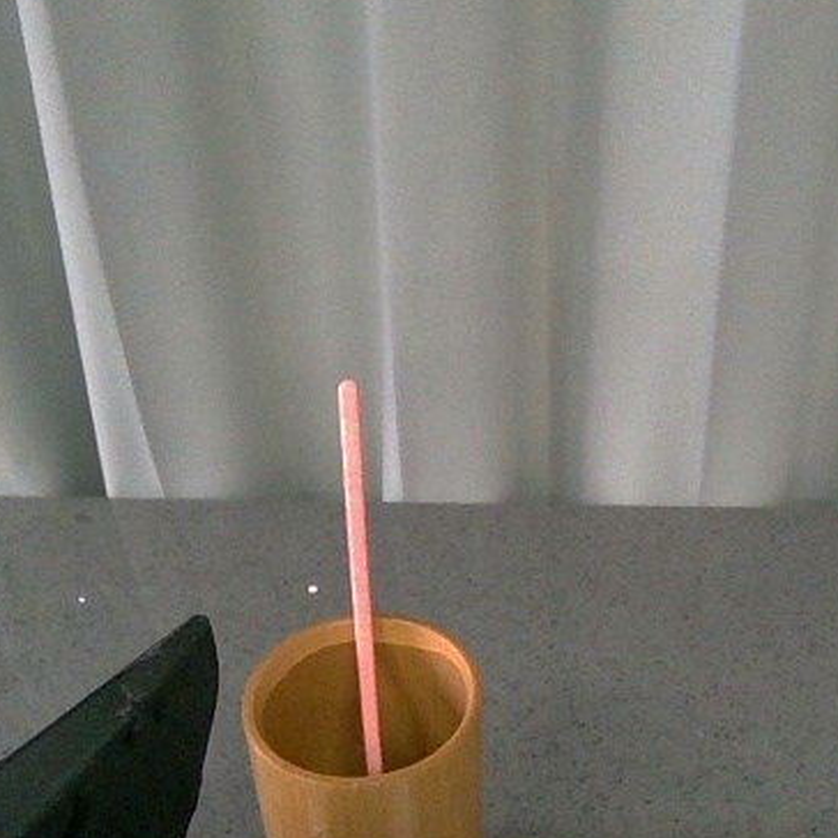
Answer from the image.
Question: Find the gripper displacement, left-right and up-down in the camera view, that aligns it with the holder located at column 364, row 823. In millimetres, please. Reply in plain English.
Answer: Depth aside, aligning with the holder needs a move of 51 mm to the left and 178 mm down.

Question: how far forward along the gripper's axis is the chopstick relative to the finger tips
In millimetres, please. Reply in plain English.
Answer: Along where the gripper points, the separation between its tips and the chopstick is 188 mm.

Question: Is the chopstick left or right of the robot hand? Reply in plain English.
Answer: To grasp the chopstick, the jaws have to slide left.

